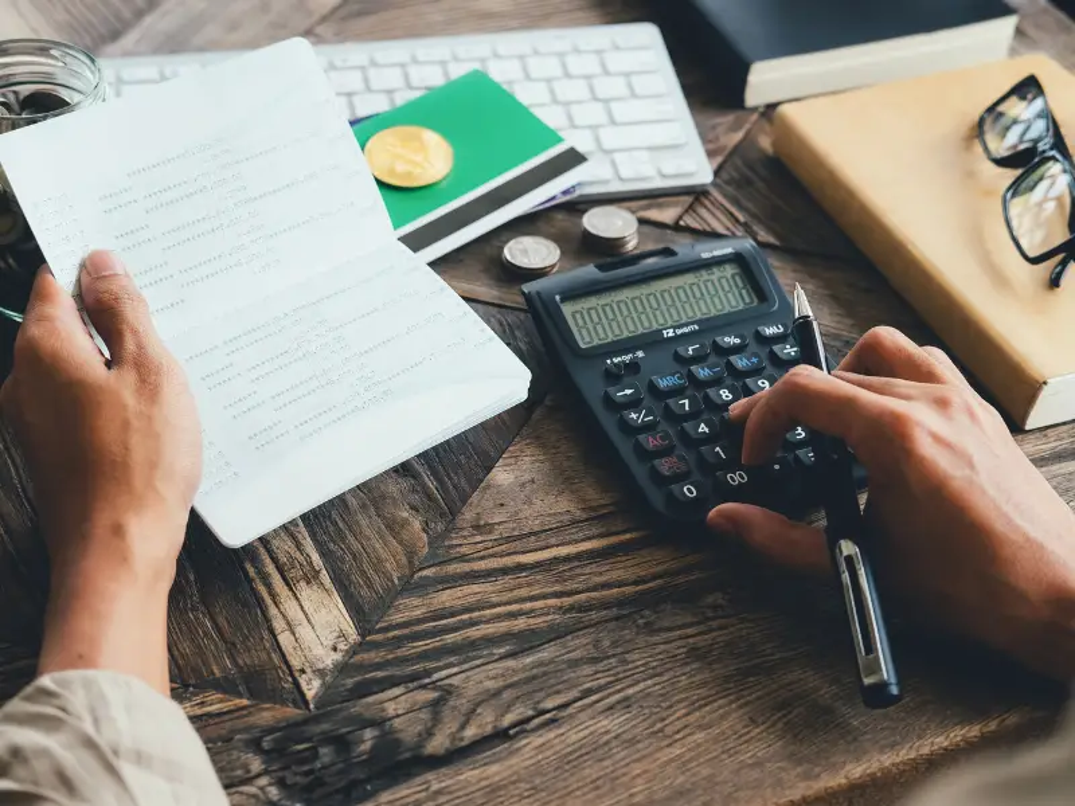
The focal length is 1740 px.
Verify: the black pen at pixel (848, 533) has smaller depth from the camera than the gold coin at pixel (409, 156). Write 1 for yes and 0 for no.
1
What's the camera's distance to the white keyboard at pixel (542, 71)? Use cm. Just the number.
76
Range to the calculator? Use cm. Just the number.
63
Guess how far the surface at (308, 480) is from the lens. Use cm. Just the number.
58
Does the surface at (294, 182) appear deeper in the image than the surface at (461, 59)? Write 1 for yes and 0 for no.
0
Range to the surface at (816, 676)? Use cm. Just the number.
57
